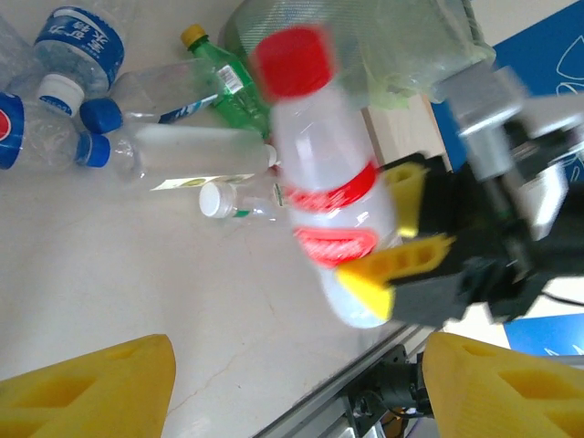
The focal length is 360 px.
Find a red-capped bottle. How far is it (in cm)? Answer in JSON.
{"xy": [321, 187], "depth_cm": 17.2}
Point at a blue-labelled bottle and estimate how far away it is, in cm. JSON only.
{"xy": [78, 36], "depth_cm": 29.4}
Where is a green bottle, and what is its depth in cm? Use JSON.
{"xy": [228, 87], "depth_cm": 43.5}
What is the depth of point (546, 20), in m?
0.65
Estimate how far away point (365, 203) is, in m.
0.18
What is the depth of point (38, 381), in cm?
6.9
